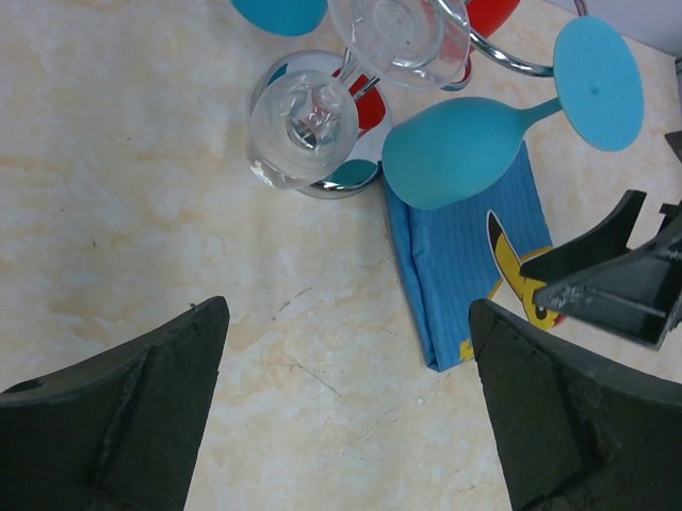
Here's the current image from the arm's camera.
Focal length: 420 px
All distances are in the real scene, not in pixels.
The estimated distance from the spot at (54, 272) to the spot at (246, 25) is 0.278 m.
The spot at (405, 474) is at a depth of 0.413 m.
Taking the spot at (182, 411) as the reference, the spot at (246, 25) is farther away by 0.284 m.
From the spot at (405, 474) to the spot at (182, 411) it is 0.365 m.
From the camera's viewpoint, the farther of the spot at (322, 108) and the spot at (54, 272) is the spot at (54, 272).
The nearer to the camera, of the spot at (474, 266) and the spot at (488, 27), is the spot at (488, 27).
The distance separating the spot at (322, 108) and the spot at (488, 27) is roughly 0.200 m.
